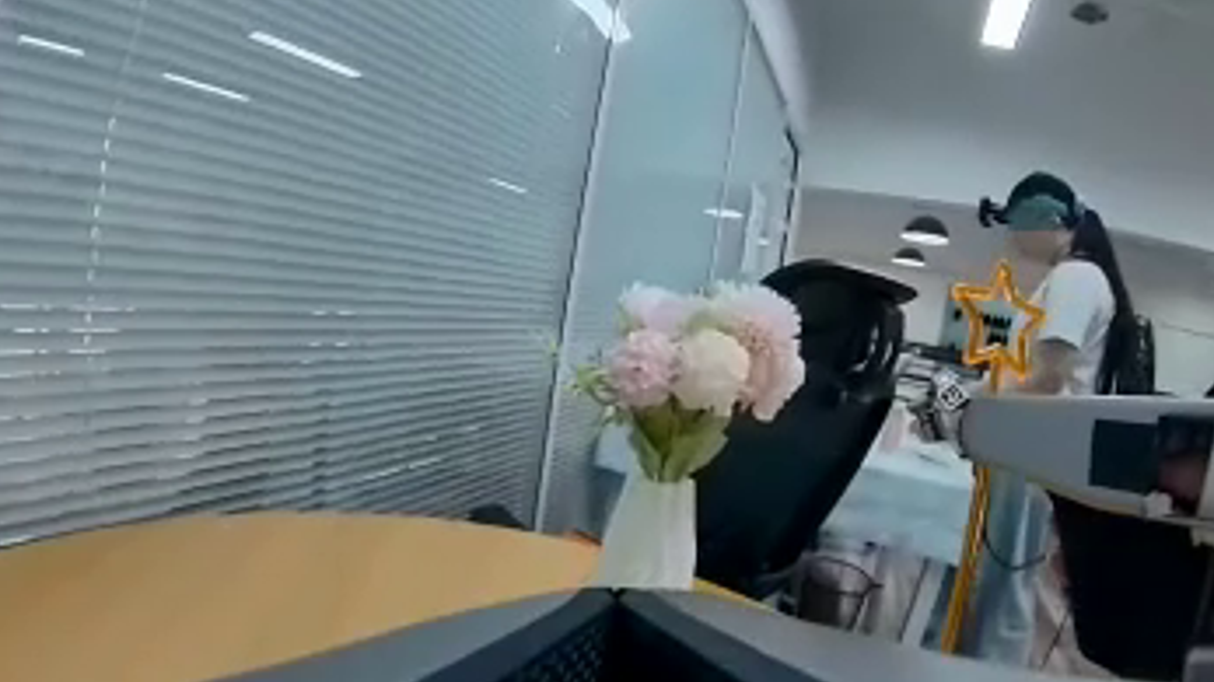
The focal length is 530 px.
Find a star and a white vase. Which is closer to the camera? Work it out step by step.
Star: at (1002, 361), depth ≈ 18.4 cm
White vase: at (652, 526), depth ≈ 33.9 cm
Compare the depths: 18.4 < 33.9
Answer: star
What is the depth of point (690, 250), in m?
1.960
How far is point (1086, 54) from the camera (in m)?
3.093
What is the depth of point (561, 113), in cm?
108.0
